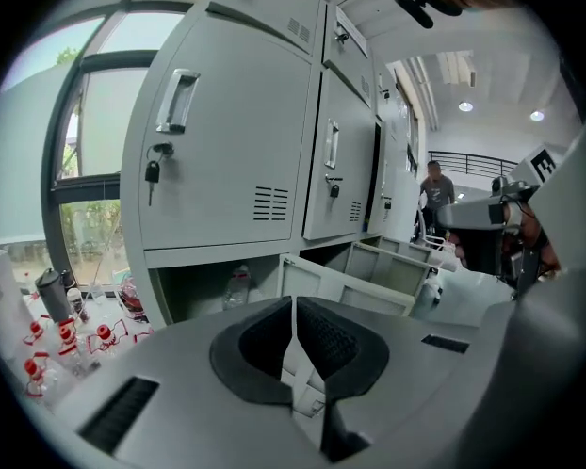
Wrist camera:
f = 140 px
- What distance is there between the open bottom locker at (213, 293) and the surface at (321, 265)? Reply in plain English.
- They're about 45.1 cm apart.
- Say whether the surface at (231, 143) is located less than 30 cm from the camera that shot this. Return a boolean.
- true
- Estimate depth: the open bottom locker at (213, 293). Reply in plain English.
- I'd estimate 42.3 cm.
